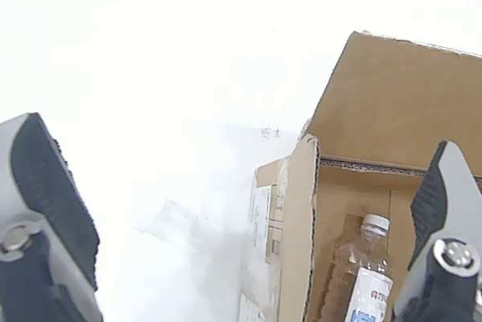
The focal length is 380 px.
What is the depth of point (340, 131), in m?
0.298
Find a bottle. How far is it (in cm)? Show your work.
Pixel: (351, 314)
Edges: (329, 282), (387, 296)
Span in the image = √((387 - 329)² + (296 - 282)²) = 60 px
Physical span ≈ 6.4 cm
Depth = focal length × physical span / span in the image = 380 × 6.4 / 60 = 40.5 cm
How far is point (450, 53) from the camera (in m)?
0.240
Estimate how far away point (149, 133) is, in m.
0.456
